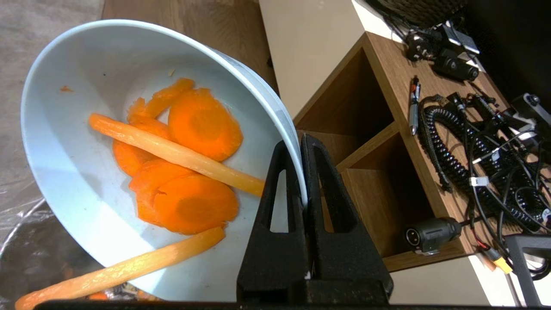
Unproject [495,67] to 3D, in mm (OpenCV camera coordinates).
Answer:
(534, -215, 667)

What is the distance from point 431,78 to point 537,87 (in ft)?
0.990

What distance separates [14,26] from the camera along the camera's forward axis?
2.185 ft

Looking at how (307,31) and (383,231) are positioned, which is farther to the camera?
(307,31)

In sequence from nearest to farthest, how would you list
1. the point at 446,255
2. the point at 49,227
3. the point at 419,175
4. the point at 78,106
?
the point at 78,106 → the point at 49,227 → the point at 446,255 → the point at 419,175

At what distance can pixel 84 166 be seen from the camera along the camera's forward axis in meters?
0.156

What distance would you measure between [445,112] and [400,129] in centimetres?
7.7

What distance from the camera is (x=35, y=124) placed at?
0.129 m

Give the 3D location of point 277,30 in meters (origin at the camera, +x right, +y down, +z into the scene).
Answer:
(0.006, -0.377, 0.830)

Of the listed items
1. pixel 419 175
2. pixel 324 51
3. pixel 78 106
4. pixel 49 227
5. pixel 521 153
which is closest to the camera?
pixel 78 106

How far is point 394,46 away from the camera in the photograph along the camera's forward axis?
49.7 cm

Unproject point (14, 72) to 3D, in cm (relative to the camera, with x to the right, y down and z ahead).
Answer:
(-57.8, -18.7, 61.4)

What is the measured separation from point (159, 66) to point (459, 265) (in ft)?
1.193

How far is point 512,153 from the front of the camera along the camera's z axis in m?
0.389

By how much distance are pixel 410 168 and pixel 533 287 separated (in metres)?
0.270

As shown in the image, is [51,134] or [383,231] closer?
[51,134]

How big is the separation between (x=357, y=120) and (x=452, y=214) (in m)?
0.409

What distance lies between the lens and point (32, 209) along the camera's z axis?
0.252 m

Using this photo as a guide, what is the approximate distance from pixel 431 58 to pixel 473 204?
0.309m

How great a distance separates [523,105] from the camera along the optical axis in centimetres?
50.3

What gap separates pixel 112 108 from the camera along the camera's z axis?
0.488 ft

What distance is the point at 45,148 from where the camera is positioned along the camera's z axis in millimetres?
138
